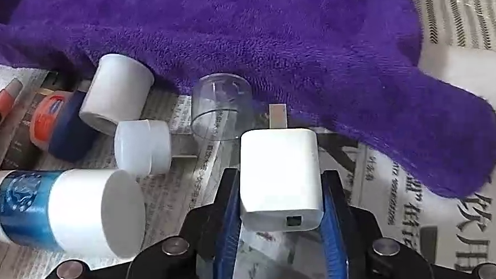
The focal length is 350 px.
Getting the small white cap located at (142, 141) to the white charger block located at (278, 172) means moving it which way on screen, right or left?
Right.
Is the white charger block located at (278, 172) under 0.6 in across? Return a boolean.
False
